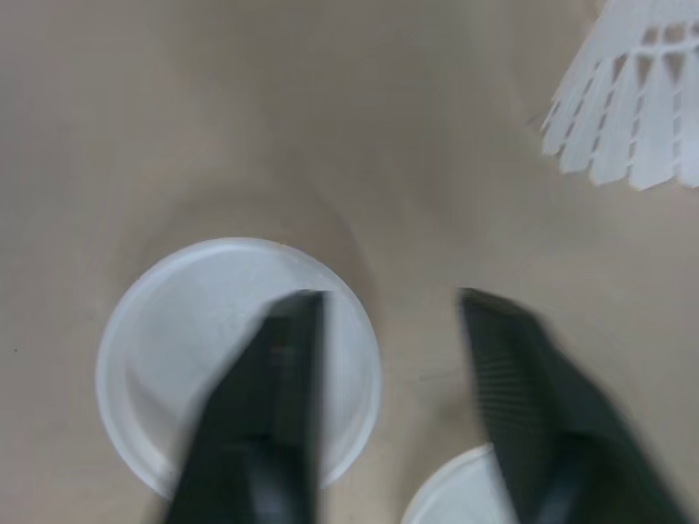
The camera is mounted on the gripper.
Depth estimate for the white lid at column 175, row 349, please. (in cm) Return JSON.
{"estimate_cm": 11.2}
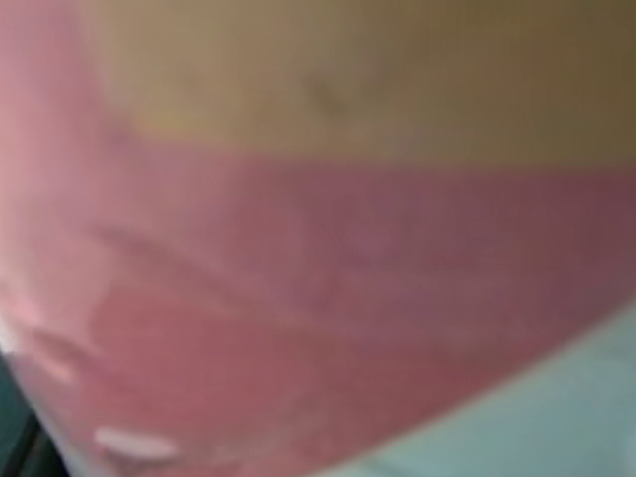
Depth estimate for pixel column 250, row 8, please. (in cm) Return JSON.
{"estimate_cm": 4.7}
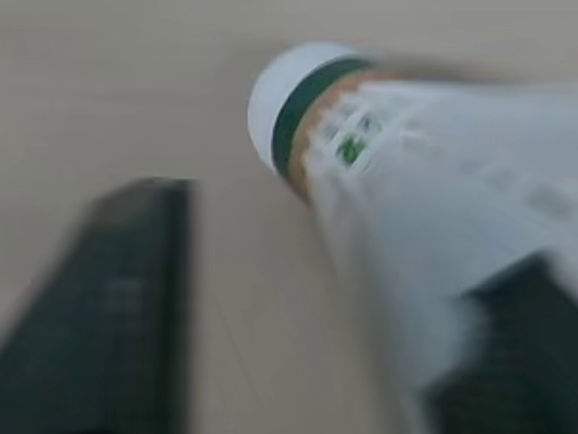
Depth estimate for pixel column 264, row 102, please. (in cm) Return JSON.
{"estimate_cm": 13.4}
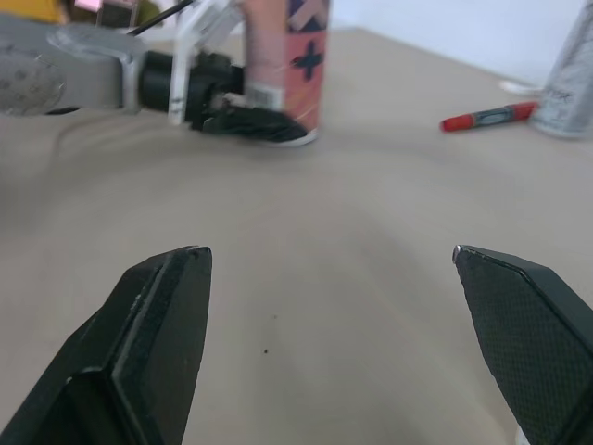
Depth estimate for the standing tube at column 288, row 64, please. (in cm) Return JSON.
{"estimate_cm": 28.6}
